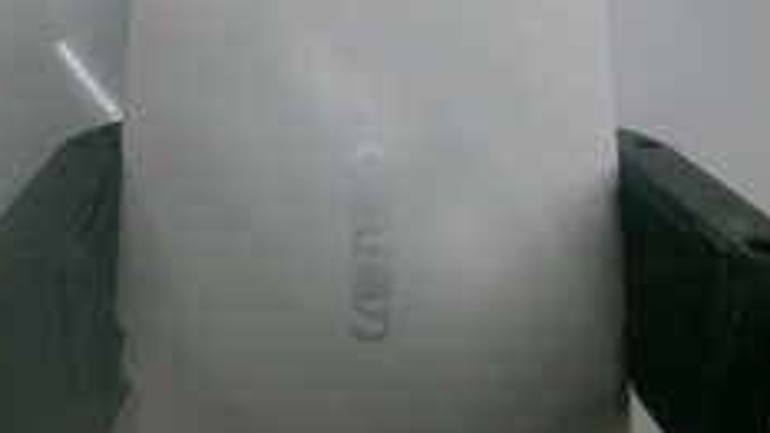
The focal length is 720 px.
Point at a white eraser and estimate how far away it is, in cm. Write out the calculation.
Position in the image: (371, 259)
Opposite edges: (127, 147), (616, 147)
Size in the image = 616 - 127 = 489 px
Actual size ≈ 5.9 cm
Distance from the camera = focal length · actual size / size in the image = 720 · 5.9 / 489 = 8.7 cm
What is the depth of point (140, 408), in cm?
8.3
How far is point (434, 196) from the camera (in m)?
0.085
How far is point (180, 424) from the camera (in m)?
0.083
